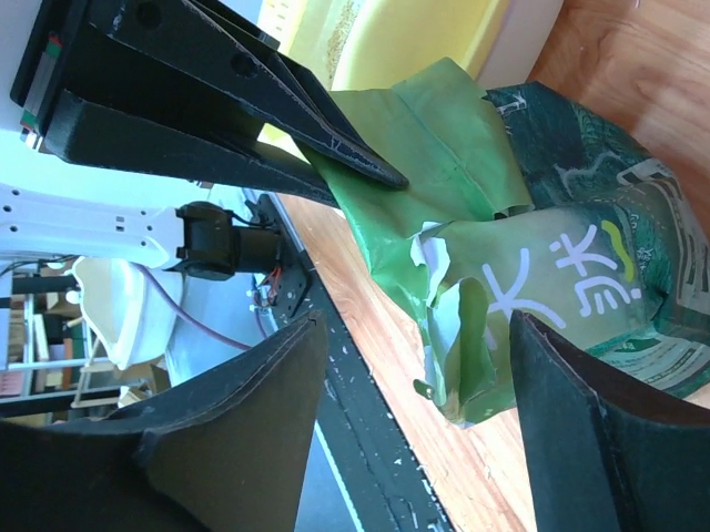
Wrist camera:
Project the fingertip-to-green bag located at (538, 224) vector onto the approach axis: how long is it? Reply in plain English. Looks like 4.1 cm.
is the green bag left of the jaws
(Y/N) N
